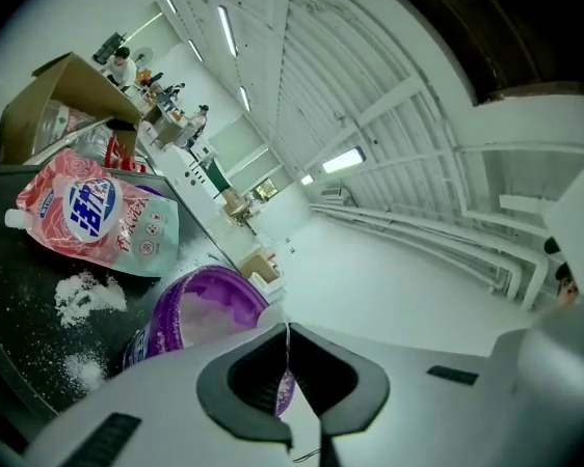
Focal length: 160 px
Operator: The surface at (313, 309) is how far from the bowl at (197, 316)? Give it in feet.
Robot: 6.9
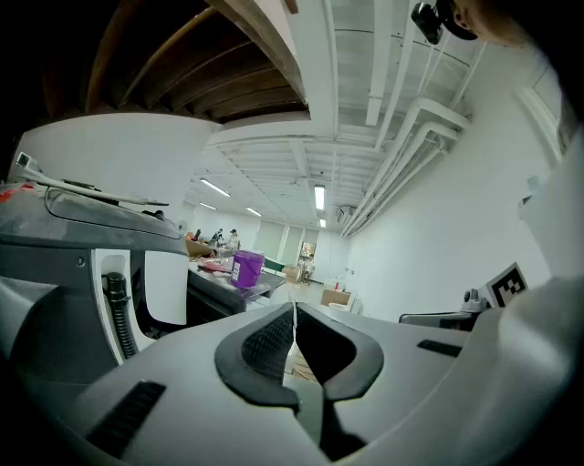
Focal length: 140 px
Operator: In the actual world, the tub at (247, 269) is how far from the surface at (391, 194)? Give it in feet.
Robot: 7.6
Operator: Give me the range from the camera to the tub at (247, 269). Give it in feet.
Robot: 2.1
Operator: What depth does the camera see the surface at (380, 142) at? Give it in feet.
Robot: 3.5
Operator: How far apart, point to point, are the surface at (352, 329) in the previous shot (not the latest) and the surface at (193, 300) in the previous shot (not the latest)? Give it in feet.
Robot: 5.6
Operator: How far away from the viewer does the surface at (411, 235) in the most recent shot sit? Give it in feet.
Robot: 4.5
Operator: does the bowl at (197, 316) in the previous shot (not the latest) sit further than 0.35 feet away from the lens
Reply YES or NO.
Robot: YES
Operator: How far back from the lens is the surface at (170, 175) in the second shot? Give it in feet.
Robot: 3.9
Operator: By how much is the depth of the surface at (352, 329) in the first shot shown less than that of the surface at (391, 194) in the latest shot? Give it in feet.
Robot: 1.4
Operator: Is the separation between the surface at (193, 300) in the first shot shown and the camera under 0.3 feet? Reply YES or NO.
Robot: NO
